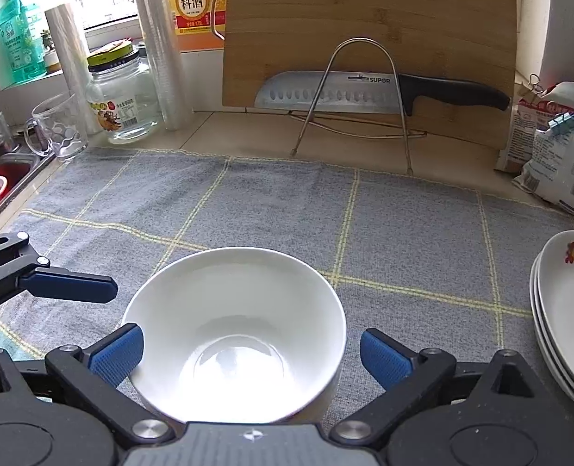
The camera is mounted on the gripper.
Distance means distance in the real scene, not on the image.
The straight-line distance between pixel (192,294) and pixel (66,226) is 10.9 in.
The depth at pixel (66,226) is 13.7 in.
Straight-line distance, pixel (394,59) to pixel (481,372): 14.2 in.
Pixel (191,305) and pixel (121,192) are 11.0 in apart.
From the viewpoint of this photo, pixel (481,372) is 3.0 in away.
Of the two, pixel (121,192) and pixel (191,305), the one nearest the camera is pixel (191,305).
Looking through the camera, pixel (394,59) is about 13.5 in away.
